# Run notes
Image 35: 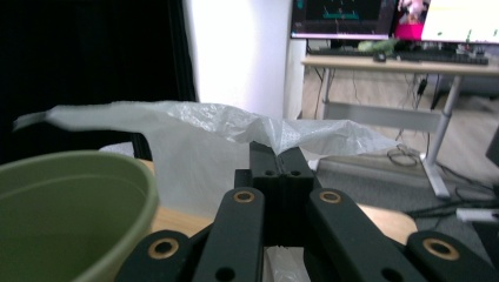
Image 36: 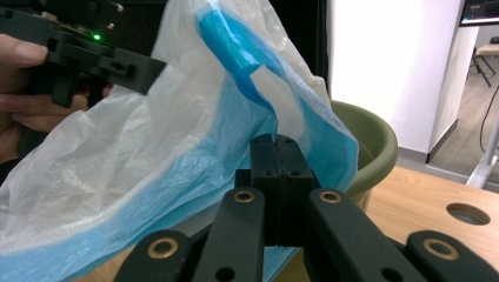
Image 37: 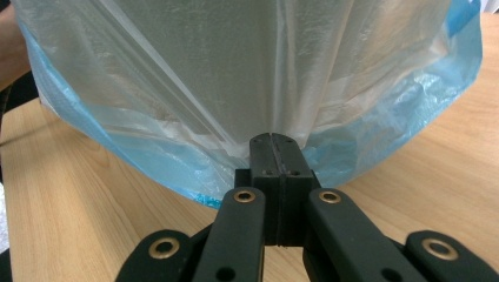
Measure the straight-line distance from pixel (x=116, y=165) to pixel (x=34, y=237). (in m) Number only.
0.09
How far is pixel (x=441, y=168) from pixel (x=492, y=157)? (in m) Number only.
0.04
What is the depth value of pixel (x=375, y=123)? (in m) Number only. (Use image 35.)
1.77
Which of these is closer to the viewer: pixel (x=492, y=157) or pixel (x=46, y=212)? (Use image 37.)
pixel (x=492, y=157)
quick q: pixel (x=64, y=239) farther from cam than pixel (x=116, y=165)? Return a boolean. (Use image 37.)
False
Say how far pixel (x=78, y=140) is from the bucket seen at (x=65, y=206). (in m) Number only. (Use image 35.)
1.33
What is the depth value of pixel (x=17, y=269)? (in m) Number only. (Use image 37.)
0.20
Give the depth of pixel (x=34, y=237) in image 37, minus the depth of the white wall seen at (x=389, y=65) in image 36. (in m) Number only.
-1.36
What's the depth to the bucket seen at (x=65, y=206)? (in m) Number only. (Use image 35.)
0.31
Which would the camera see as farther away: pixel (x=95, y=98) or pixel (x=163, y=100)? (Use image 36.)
pixel (x=95, y=98)
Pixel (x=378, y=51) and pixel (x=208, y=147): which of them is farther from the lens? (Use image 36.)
pixel (x=378, y=51)
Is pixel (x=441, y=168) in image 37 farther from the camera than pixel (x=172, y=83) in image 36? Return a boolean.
True
